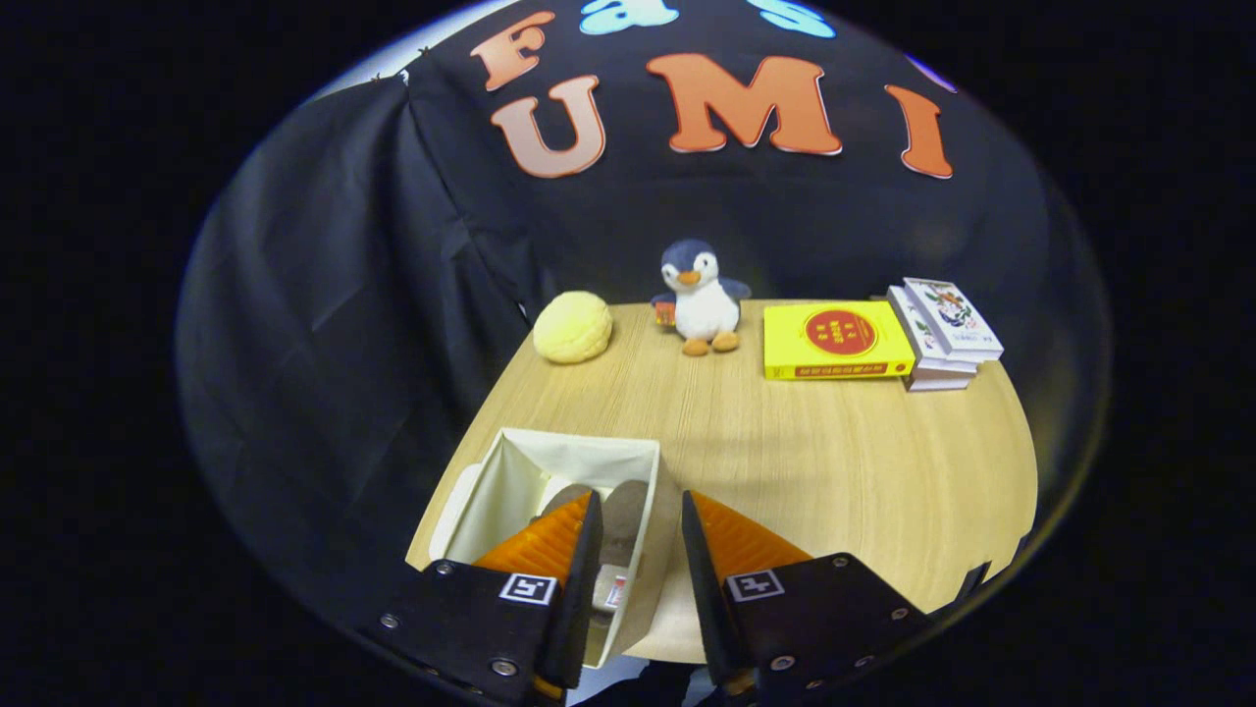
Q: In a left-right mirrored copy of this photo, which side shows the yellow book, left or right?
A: Left.
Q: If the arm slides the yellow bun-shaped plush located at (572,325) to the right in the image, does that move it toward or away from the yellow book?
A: Toward.
